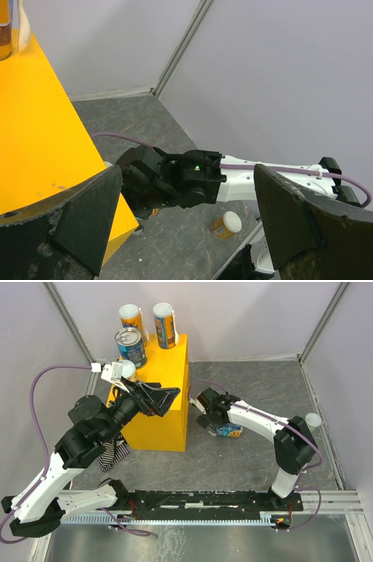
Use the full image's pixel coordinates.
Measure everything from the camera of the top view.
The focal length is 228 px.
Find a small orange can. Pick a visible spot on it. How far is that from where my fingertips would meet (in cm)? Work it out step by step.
Where the fingertips would meet: at (186, 168), depth: about 14.9 cm
Small orange can: at (226, 224), depth: about 67.4 cm
Ahead = object depth - fingertip depth = 67.4 - 14.9 = 52.5 cm
Right of the fingertips: about 11.0 cm
Down from the fingertips: about 23.2 cm
Distance = sqrt(ahead^2 + right^2 + down^2) = sqrt(52.5^2 + 11.0^2 + 23.2^2) = 58.4 cm
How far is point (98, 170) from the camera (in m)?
0.254
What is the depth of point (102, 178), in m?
0.119
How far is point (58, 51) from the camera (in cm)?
61.7
